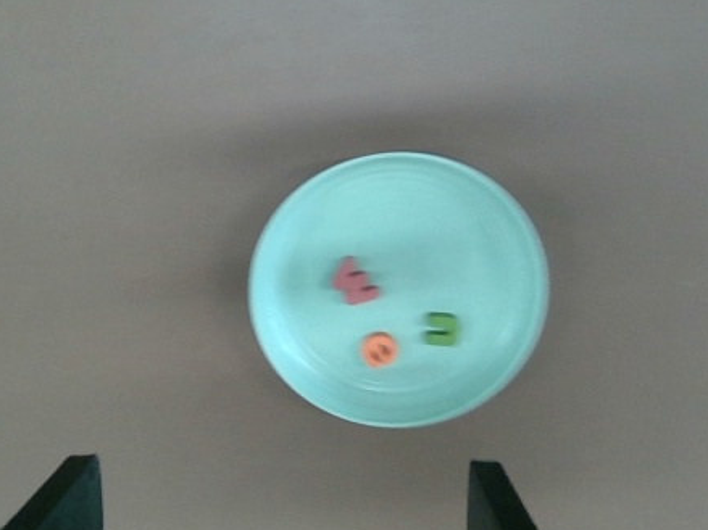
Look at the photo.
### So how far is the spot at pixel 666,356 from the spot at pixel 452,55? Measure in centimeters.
Somewhere around 26.7 cm.

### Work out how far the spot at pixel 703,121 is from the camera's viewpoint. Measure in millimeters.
Maybe 409 mm.

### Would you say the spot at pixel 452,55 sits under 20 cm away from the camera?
no

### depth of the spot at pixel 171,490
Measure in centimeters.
Its depth is about 50.7 cm.

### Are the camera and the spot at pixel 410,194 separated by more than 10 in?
yes

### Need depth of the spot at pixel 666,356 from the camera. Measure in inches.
Roughly 18.1 in from the viewpoint.

